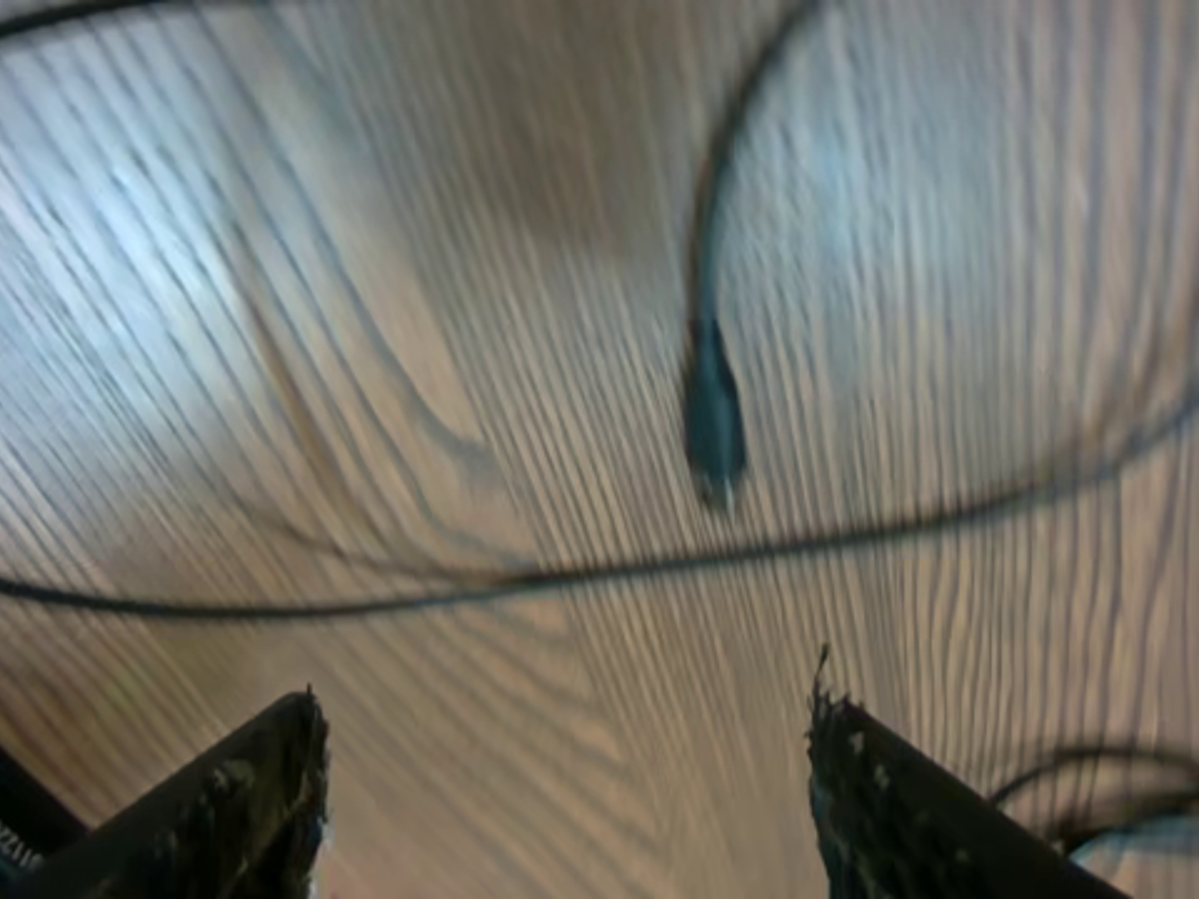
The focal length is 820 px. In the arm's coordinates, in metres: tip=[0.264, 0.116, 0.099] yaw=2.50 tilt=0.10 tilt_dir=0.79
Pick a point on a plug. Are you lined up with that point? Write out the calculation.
Plug: at (715, 428)
Going straight down, the gripper lands at: (581, 348)
Offset right in the image ≈ 0.033 m
Offset up in the image ≈ -0.020 m
Image right, in the arm's axes = (cos(yaw), sin(yaw)) = (cos(2.50), sin(2.50)) = (-0.801, 0.598)
Image up, in the arm's axes = (-sin(yaw), cos(yaw)) = (-0.598, -0.801)
Move = offset right * image right + offset up * image up = 0.033 * (-0.801, 0.598) + (-0.020) * (-0.598, -0.801) = (-0.014, 0.036) m
Target = tip + move = (0.264, 0.116) + (-0.014, 0.036) = (0.250, 0.152) m
Distance to move = sqrt((-0.014)^2 + 0.036^2) = 0.039 m
Lined up (within 0.02 m)? 0.039 >= 0.02, so no
